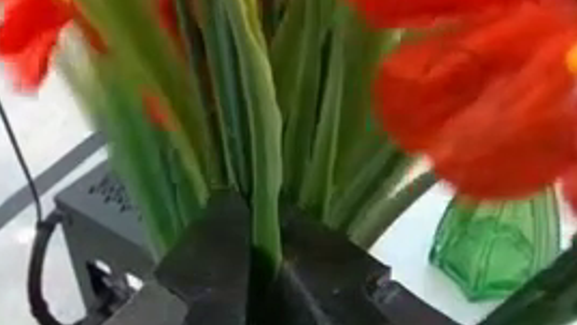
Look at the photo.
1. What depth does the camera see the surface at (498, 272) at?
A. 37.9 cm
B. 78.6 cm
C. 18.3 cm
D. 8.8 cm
A
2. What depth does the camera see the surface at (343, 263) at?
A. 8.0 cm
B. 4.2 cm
A
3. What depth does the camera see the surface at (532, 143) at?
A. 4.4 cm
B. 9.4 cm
B
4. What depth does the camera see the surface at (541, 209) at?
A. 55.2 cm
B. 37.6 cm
B
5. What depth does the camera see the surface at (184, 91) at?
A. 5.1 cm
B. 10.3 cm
B
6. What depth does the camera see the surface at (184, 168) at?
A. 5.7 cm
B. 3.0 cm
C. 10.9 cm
C
